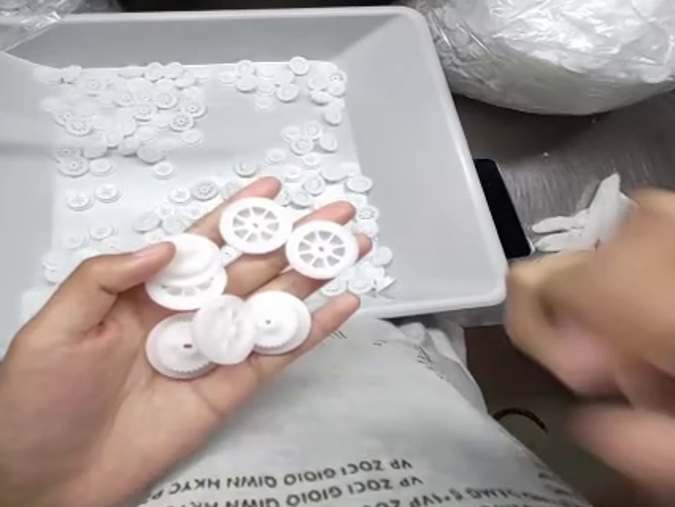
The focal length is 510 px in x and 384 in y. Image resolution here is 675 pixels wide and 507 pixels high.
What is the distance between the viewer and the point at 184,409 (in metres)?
0.194

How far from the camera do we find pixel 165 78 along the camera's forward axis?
20.30 inches

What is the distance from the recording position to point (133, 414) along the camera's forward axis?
189 mm

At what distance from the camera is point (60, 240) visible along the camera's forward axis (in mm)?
490

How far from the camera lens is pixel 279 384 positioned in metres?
0.261

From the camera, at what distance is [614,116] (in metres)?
0.648

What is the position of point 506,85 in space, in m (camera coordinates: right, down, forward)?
(0.175, -0.228, 0.500)

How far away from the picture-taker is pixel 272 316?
7.67 inches

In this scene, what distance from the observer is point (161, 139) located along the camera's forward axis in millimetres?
515

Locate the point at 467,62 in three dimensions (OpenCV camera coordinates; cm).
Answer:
(13.9, -26.4, 49.9)

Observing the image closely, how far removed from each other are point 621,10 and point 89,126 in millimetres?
510

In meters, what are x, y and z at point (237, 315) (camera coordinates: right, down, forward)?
(-0.035, 0.027, 0.189)

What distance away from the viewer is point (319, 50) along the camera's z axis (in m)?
0.554
